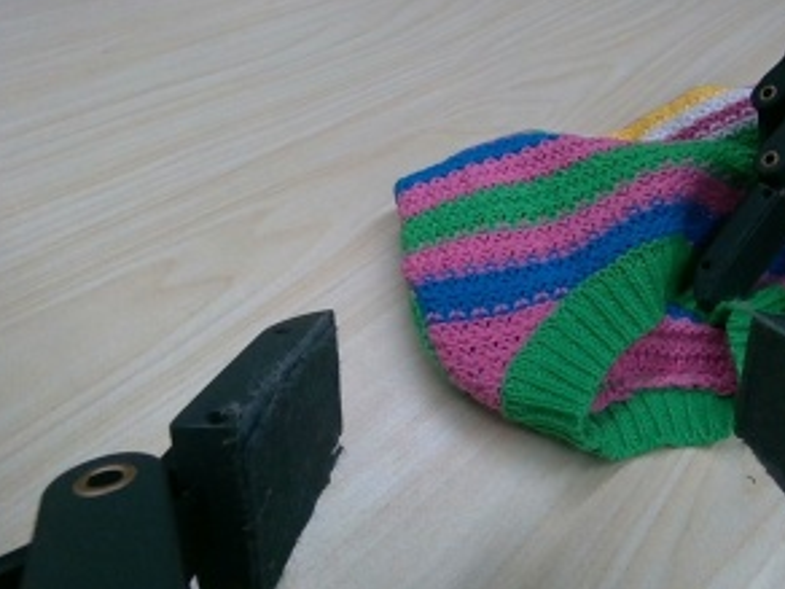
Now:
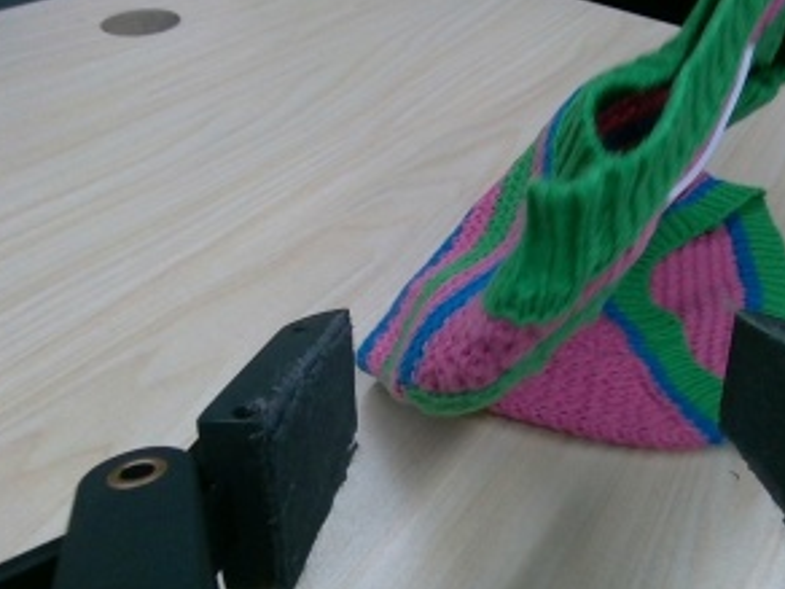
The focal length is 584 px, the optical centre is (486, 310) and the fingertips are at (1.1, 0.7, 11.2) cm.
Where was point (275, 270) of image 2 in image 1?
[378, 158]
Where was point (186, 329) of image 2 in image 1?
[298, 196]
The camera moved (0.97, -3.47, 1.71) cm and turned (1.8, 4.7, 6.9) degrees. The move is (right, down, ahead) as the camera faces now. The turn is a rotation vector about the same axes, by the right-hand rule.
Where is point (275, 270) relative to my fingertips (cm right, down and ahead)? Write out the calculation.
Same point in image 1: (378, 158)
Lens distortion: small
With the camera's turn undone = (378, 158) rotated by (-1.8, -4.7, -6.9) degrees = (312, 192)
Parallax in y = 192 - 270 = -78 px
Pixels from centre = 192 - 310 = -118 px
Depth = (focal length × move down - pixels from centre × move ahead) / parallax = (584 × (-3.47) - (-118) × 1.71) / (-78) = (-2026.48 - (-201.78)) / (-78) = -1824.7 / (-78) = 23.4 cm
Right of the camera = (x - centre x) × depth / focal length = (275 - 486) × 23.4 / 584 = -8.5 cm
Down from the camera = (y - centre y) × depth / focal length = (270 - 310) × 23.4 / 584 = -1.6 cm
Offset = (right, down, depth) - fingertips = (-8.5, -1.6, 23.4) - (1.1, 0.7, 11.2) = (-9.6, -2.3, 12.2) cm
Between the fingers? no
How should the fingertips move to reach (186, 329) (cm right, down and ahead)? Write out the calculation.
Same point in image 1: (298, 196)
Lens distortion: small
With the camera's turn undone = (298, 196) rotated by (-1.8, -4.7, -6.9) degrees = (233, 239)
Parallax in y = 239 - 329 = -90 px
Pixels from centre = 239 - 310 = -71 px
Depth = (focal length × move down - pixels from centre × move ahead) / parallax = (584 × (-3.47) - (-71) × 1.71) / (-90) = (-2026.48 - (-121.41)) / (-90) = -1905.07 / (-90) = 21.2 cm
Right of the camera = (x - centre x) × depth / focal length = (186 - 486) × 21.2 / 584 = -10.9 cm
Down from the camera = (y - centre y) × depth / focal length = (329 - 310) × 21.2 / 584 = 0.7 cm
Offset = (right, down, depth) - fingertips = (-10.9, 0.7, 21.2) - (1.1, 0.7, 11.2) = (-12.0, 0.0, 10.0) cm
Between the fingers? no
